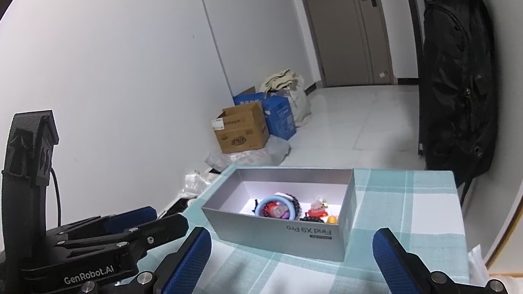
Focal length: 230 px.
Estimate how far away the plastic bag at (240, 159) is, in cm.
132.7
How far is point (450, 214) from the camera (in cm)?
23.4
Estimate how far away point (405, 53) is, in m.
1.913
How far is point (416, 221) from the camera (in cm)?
24.7
